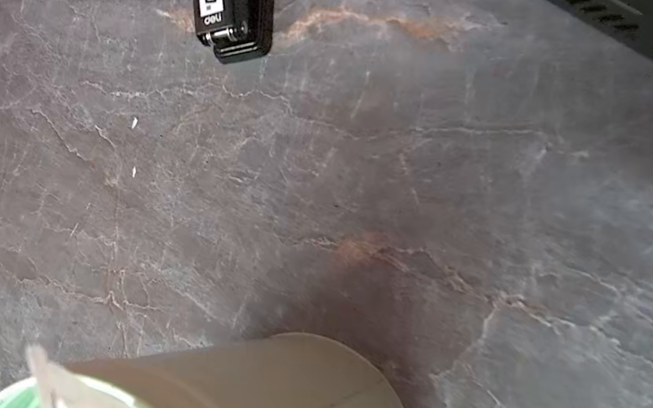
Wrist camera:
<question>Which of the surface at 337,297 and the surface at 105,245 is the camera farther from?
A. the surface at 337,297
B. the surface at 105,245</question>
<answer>B. the surface at 105,245</answer>
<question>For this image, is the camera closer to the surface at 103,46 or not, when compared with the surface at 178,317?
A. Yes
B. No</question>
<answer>B. No</answer>
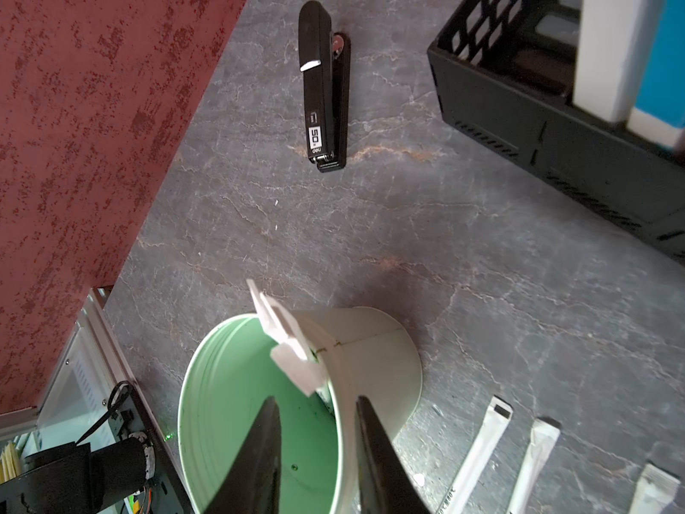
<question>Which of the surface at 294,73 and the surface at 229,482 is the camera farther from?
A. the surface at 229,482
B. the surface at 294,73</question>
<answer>B. the surface at 294,73</answer>
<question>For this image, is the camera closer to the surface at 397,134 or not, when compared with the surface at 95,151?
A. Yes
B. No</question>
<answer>A. Yes</answer>
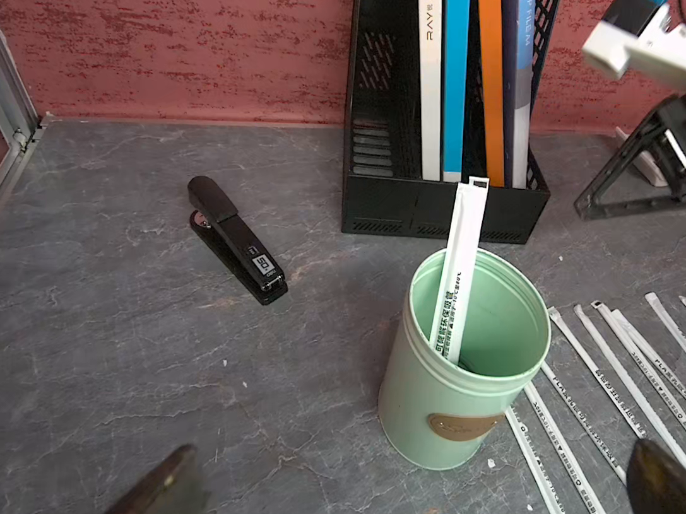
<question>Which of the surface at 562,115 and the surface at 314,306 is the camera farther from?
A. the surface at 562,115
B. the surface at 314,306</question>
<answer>A. the surface at 562,115</answer>
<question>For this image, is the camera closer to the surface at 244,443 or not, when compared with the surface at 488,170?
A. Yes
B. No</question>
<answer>A. Yes</answer>
